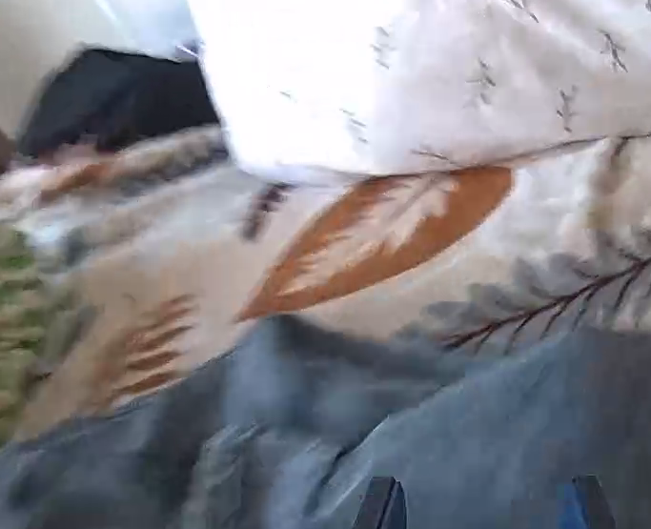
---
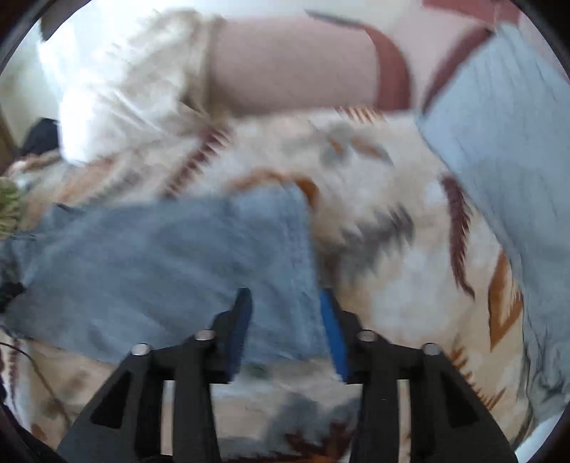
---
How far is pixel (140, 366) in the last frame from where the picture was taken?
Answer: 54 millimeters
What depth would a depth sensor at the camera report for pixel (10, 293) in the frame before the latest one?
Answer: 442 millimeters
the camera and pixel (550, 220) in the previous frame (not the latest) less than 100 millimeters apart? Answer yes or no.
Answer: no
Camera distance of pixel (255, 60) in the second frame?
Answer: 317 millimeters
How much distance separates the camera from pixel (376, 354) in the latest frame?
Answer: 65 millimeters
